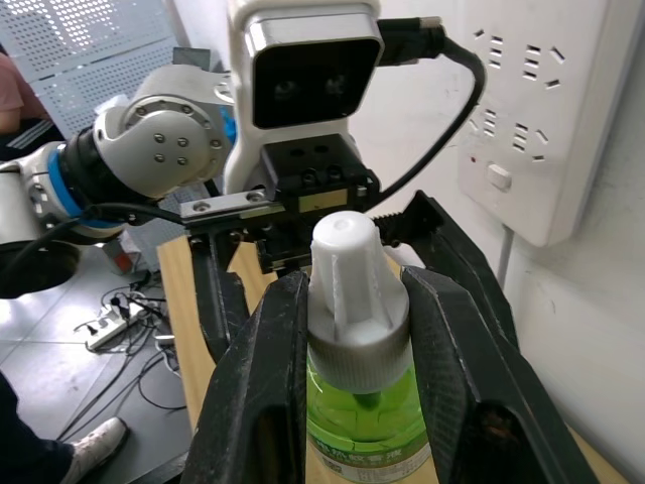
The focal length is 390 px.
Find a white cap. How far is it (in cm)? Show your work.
Pixel: (359, 330)
Edge pixels: (360, 214), (360, 393)
Apparent size = 393 − 214 = 179 px
Physical size ≈ 4.3 cm
Depth = focal length × physical size / apparent size = 390 × 4.3 / 179 = 9.4 cm
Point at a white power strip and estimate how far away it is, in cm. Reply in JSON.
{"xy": [556, 55], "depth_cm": 19.2}
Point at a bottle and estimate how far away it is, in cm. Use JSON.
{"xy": [366, 428], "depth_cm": 10.5}
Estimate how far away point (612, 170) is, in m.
0.215
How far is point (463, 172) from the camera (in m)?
0.301
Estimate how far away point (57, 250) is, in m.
0.250
